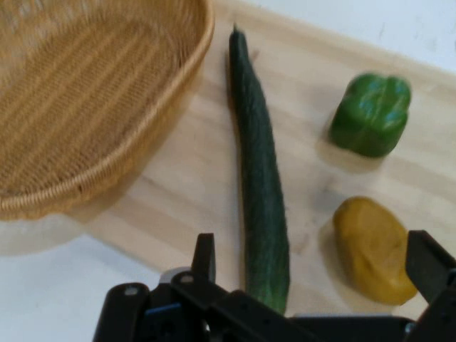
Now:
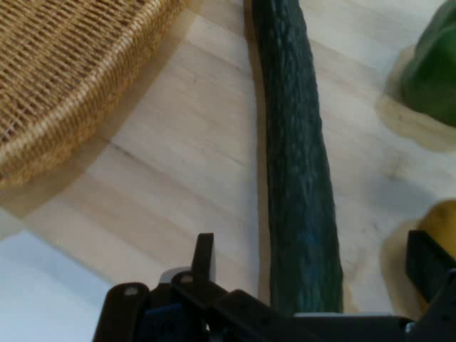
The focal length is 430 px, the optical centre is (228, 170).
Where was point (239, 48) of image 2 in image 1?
[223, 113]
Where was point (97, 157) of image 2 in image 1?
[133, 185]
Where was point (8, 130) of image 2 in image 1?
[75, 169]
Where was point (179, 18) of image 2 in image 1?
[184, 96]
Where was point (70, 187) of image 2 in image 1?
[115, 203]
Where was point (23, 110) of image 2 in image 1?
[84, 157]
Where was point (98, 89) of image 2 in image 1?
[139, 137]
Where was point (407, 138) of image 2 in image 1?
[334, 166]
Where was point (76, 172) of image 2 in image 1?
[119, 194]
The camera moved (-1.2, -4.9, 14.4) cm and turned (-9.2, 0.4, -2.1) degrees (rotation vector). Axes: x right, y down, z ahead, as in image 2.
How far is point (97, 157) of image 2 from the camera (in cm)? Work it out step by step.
Same point in image 1: (133, 185)
Lens distortion: small
With the camera's turn undone = (133, 185) rotated by (9.2, -0.4, 2.1) degrees = (130, 112)
Shift in y = 112 − 157 = -45 px
Pixels from centre = 112 − 170 = -58 px
Depth = (focal length × move down − pixels from centre × move ahead) ÷ shift = (430 × (-4.9) − (-58) × 14.4) ÷ (-45) = (-2107 − (-835.2)) ÷ (-45) = -1271.8 ÷ (-45) = 28.3 cm
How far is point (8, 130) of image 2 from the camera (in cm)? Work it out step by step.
Same point in image 1: (75, 169)
Lens distortion: small
With the camera's turn undone = (75, 169) rotated by (9.2, -0.4, 2.1) degrees = (71, 93)
Shift in x = 71 − 8 = 63 px
Pixels from centre = 71 − 228 = -157 px
Depth = (focal length × move right − pixels from centre × move ahead) ÷ shift = (430 × (-1.2) − (-157) × 14.4) ÷ 63 = (-516 − (-2260.8)) ÷ 63 = 1744.8 ÷ 63 = 27.7 cm
